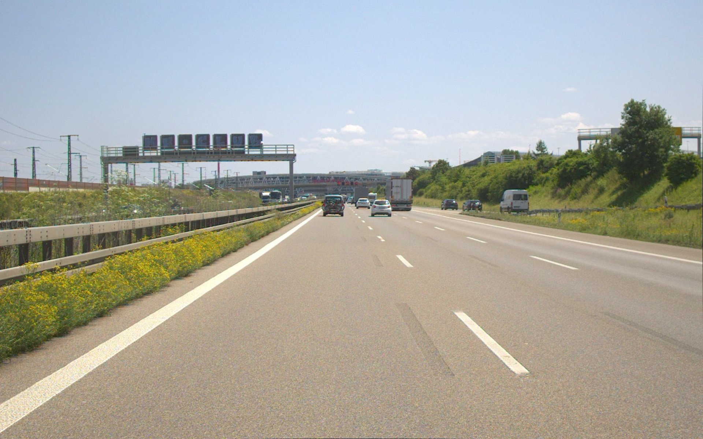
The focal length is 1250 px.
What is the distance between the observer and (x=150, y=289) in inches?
725

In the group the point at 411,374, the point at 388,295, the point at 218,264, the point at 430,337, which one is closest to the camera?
the point at 411,374

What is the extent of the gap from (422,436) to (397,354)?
424 centimetres

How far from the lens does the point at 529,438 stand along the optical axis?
8.07m

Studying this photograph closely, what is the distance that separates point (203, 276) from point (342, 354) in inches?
467

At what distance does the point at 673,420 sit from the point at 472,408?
1.42 m

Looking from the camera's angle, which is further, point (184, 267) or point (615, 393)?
point (184, 267)

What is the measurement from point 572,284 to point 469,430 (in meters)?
14.5

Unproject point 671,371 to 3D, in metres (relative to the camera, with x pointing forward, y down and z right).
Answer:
(11.26, 1.39, 2.89)

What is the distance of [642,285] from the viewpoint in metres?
22.5

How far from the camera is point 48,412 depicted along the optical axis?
890cm

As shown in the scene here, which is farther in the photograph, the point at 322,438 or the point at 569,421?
the point at 569,421

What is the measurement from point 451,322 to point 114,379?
239 inches

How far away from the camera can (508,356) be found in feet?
39.9

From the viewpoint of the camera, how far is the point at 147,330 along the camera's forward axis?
14.3 meters

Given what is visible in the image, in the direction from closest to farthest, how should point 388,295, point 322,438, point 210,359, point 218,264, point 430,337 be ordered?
1. point 322,438
2. point 210,359
3. point 430,337
4. point 388,295
5. point 218,264

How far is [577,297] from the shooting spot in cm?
1959

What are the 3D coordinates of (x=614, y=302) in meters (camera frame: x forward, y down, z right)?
(18.70, 1.30, 3.95)

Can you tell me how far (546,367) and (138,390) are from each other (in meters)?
3.76

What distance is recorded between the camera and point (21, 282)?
42.8ft

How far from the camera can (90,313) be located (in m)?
14.5

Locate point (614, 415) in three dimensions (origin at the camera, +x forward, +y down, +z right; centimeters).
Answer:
(889, 141, 188)

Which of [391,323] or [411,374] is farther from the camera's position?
[391,323]
